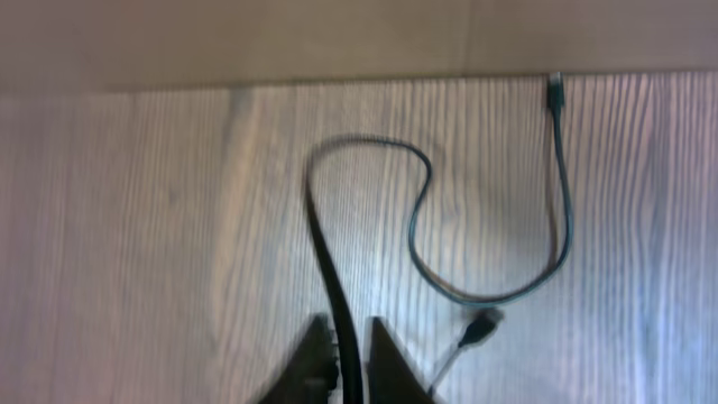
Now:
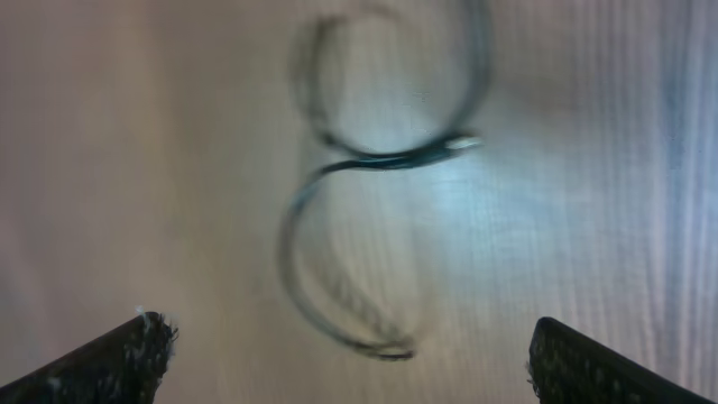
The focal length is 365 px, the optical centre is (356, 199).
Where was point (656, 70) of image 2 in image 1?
[640, 317]
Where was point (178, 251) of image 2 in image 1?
[218, 372]
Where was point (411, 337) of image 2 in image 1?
out of view
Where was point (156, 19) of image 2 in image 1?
[282, 182]
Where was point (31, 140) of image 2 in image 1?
[97, 233]
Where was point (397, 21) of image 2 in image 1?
[477, 242]
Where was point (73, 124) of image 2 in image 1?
[155, 232]
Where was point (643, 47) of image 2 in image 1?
[632, 301]
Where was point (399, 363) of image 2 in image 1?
out of view
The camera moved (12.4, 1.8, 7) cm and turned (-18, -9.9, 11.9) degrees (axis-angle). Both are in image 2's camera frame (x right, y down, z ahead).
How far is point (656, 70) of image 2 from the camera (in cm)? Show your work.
Same point in image 1: (640, 317)
Lens distortion: small
Without the rotation = (640, 317) rotated by (18, 9.9, -11.9) degrees = (757, 133)
Parallax in x = 757 − 656 = 101 px
Pixels from centre = 757 − 356 = 401 px
Depth = (focal length × move right − pixels from centre × move ahead) ÷ parallax = (365 × 12.4 − 401 × 7) ÷ 101 = (4526 − 2807) ÷ 101 = 1719 ÷ 101 = 17.0 cm
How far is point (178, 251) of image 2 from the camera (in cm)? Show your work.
Same point in image 1: (218, 372)
Lens distortion: small
Without the rotation = (218, 372) rotated by (18, 9.9, -11.9) degrees = (318, 258)
Parallax in x = 318 − 178 = 140 px
Pixels from centre = 318 − 356 = -38 px
Depth = (focal length × move right − pixels from centre × move ahead) ÷ parallax = (365 × 12.4 − (-38) × 7) ÷ 140 = (4526 − (-266)) ÷ 140 = 4792 ÷ 140 = 34.2 cm
